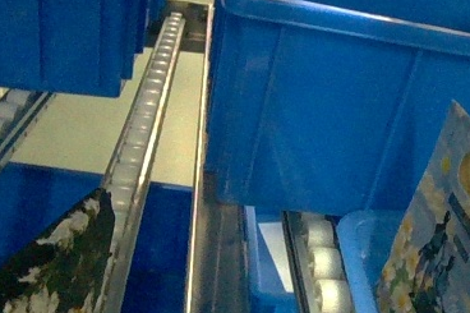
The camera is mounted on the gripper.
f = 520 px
<question>does the gripper need to shift left to line up with the flower gift bag
(1) No (2) Yes</question>
<answer>1</answer>
<question>For the gripper to line up with the flower gift bag, what vertical move in the tool frame is needed?
(1) up 160 mm (2) down 160 mm</question>
<answer>2</answer>
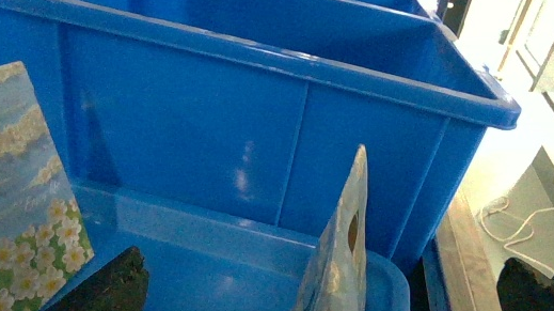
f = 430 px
<question>does the gripper need to shift left to line up with the flower gift bag at x=12, y=240
(1) No (2) Yes</question>
<answer>2</answer>
